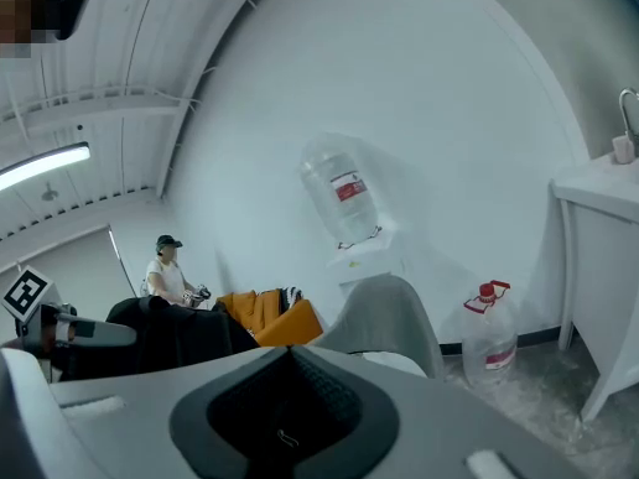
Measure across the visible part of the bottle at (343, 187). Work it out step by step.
Actual size: about 23.0 cm
Endpoints: (312, 198), (363, 181)
Size in pixels = sqrt((363 - 312)^2 + (198 - 181)^2) = 54 px
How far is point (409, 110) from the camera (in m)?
0.611
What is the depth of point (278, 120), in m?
1.030
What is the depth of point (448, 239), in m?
0.701
